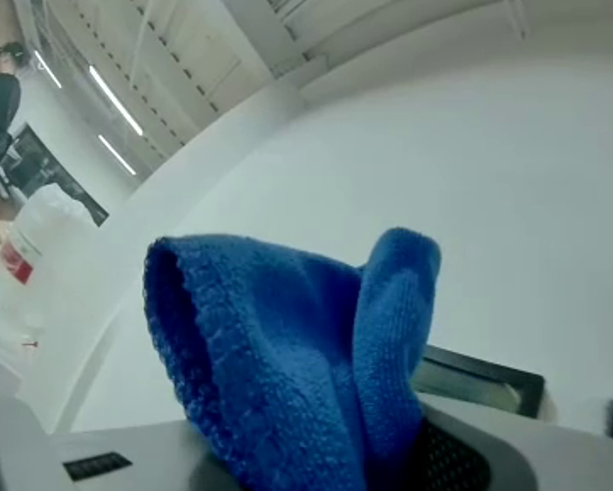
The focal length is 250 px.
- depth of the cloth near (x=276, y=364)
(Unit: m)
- I'd say 0.061 m.
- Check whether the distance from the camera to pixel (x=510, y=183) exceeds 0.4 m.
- no
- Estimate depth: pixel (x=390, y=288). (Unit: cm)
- Depth: 7.8 cm.
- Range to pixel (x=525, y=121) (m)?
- 0.201 m.
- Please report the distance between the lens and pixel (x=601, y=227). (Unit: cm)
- About 9.8 cm from the camera.
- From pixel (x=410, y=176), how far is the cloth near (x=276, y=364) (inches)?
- About 10.3 in.
